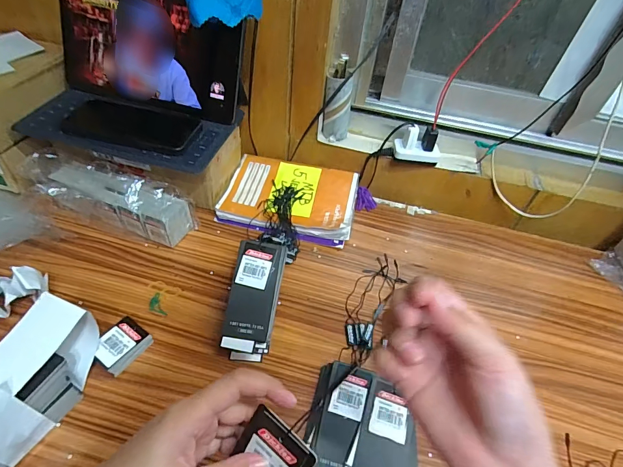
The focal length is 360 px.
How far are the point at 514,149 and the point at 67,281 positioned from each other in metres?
0.694

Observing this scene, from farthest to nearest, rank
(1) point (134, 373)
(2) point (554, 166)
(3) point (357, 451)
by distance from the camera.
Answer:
1. (2) point (554, 166)
2. (1) point (134, 373)
3. (3) point (357, 451)

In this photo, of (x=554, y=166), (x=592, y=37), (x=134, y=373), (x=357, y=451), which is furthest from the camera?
(x=554, y=166)

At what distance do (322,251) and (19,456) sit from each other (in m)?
0.387

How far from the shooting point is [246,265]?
0.412m

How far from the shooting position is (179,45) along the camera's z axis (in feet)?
1.661

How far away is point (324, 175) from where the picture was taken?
2.025 feet

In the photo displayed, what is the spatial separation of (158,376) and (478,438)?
0.336 m

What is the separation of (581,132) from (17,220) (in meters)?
0.829

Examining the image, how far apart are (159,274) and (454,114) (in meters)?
0.522

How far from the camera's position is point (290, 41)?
500 millimetres

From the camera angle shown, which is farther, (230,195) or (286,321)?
(230,195)

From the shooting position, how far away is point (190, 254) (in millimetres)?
510

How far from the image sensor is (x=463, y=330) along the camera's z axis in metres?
0.200

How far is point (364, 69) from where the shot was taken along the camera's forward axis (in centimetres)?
56.1

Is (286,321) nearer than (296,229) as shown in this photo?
Yes

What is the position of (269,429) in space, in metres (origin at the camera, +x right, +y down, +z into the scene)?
(-0.027, 0.125, 0.231)

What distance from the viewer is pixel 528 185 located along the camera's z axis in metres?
0.573

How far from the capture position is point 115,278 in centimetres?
47.5

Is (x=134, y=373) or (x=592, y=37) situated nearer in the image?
(x=134, y=373)

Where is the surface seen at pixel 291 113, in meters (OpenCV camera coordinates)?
(-0.032, -0.193, 0.581)

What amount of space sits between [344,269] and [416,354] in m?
0.302

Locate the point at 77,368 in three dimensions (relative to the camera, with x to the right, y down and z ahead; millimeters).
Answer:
(-240, 139, 372)
